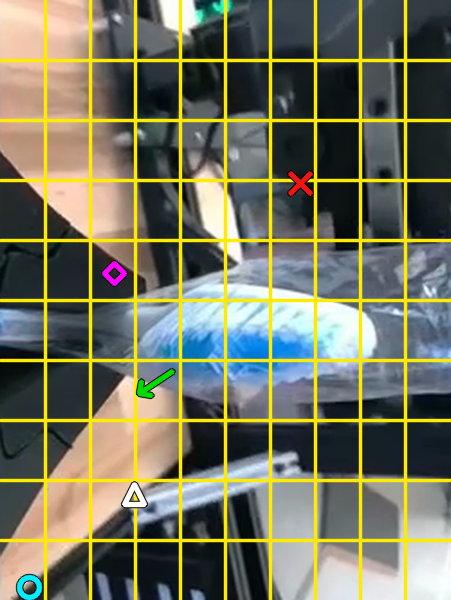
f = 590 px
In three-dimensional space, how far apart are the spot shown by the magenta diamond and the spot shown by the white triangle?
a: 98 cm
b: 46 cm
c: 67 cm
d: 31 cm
b: 46 cm

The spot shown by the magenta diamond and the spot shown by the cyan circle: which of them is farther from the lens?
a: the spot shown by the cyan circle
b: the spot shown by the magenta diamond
a: the spot shown by the cyan circle

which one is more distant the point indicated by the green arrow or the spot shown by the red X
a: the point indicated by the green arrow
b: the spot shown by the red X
a: the point indicated by the green arrow

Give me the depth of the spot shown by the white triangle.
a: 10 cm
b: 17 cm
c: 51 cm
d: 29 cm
c: 51 cm

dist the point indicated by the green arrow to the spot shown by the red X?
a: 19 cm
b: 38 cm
b: 38 cm

